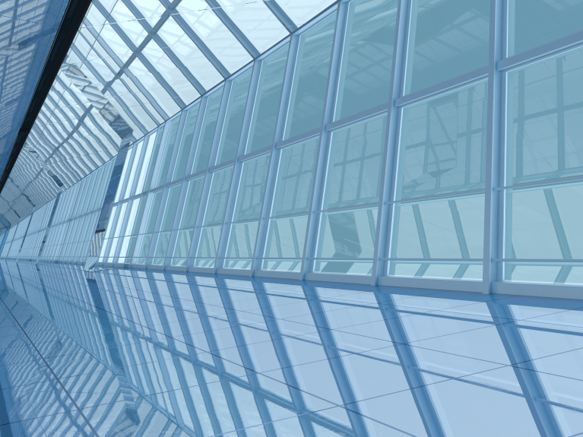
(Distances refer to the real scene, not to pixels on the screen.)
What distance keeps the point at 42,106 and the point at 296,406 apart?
37.2 feet

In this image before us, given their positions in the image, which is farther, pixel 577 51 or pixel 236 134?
pixel 577 51

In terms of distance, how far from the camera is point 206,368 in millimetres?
4516

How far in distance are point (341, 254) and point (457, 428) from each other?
111 feet

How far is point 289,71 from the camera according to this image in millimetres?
12615

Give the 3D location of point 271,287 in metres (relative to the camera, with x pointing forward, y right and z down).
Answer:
(9.58, -0.28, 0.89)

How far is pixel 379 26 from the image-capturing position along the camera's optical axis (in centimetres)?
4379

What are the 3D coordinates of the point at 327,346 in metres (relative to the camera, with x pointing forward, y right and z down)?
(4.81, 0.23, 0.81)

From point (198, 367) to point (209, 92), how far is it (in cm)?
1378

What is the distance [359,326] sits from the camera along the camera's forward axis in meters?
5.53

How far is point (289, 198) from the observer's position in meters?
34.5

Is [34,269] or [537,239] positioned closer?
[34,269]

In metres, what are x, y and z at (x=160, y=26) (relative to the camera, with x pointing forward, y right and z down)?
(9.36, -1.99, -2.78)

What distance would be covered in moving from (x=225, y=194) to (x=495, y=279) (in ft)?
86.9

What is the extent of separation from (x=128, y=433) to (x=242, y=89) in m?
34.3

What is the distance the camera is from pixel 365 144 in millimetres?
39767

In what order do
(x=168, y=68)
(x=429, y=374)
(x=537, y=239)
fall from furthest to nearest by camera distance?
(x=537, y=239)
(x=168, y=68)
(x=429, y=374)

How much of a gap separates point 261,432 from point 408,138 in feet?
134

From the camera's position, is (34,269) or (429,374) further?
(34,269)

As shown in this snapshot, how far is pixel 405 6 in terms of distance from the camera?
9.01 metres

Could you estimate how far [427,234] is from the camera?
139ft

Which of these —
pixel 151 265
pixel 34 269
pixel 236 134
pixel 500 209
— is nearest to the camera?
pixel 500 209

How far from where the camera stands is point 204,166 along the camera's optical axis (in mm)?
33980
